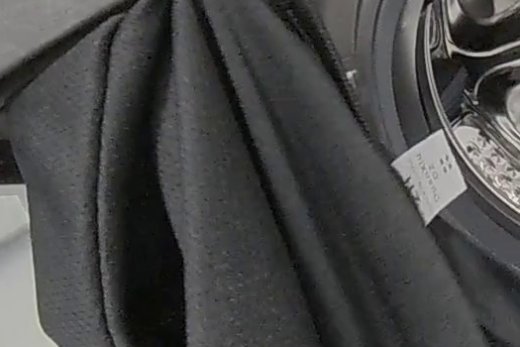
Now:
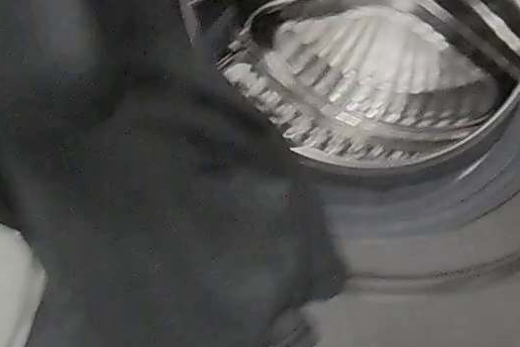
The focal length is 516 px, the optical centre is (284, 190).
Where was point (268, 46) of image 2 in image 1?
[498, 108]
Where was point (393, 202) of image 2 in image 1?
out of view
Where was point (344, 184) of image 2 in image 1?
out of view
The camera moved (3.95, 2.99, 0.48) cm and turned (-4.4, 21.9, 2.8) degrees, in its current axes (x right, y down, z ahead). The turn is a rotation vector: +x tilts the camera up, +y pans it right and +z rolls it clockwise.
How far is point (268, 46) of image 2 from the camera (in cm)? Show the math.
Match in image 1: (498, 108)
Lens distortion: too large to triangulate
Depth ~ 71.7 cm
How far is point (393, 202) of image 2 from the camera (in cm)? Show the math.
Match in image 1: out of view, so can't triangulate
Depth ~ 40.6 cm
